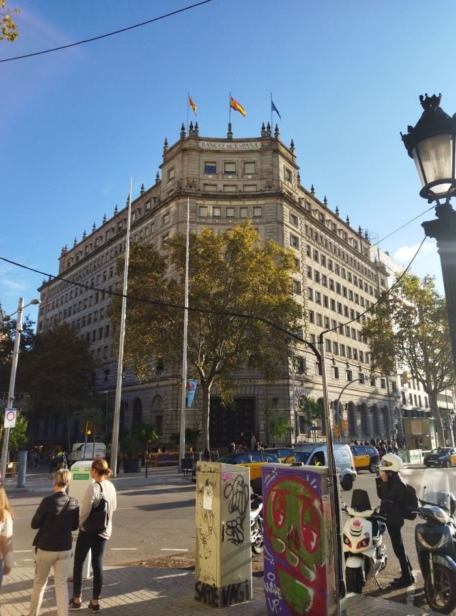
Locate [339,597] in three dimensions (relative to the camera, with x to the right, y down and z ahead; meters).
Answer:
(1.20, 3.12, 4.87)

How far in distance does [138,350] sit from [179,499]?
1392 centimetres

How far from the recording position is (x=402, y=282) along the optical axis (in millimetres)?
44938

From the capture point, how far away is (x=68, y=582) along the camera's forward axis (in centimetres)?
674

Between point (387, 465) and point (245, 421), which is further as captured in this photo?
point (245, 421)

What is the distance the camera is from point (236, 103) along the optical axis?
45.9m

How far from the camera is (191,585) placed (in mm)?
6395

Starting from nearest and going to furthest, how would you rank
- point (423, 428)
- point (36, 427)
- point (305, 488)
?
point (305, 488) < point (423, 428) < point (36, 427)

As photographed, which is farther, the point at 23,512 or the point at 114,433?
the point at 114,433

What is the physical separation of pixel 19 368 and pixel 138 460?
2689cm

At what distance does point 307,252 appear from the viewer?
50875 mm

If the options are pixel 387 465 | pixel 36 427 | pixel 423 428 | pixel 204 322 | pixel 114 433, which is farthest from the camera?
pixel 36 427

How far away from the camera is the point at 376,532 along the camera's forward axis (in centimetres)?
652

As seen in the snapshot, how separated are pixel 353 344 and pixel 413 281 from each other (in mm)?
14169

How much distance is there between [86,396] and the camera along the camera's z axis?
47.1m

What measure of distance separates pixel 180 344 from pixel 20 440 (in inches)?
434

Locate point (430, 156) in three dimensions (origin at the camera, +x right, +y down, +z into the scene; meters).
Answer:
(1.74, -1.30, 3.88)

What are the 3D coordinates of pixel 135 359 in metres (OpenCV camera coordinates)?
(-6.29, 3.51, 30.66)

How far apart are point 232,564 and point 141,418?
41.6 meters

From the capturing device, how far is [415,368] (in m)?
45.3

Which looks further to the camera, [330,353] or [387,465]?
[330,353]

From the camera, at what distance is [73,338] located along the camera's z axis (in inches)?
1955

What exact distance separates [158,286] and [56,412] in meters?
27.9
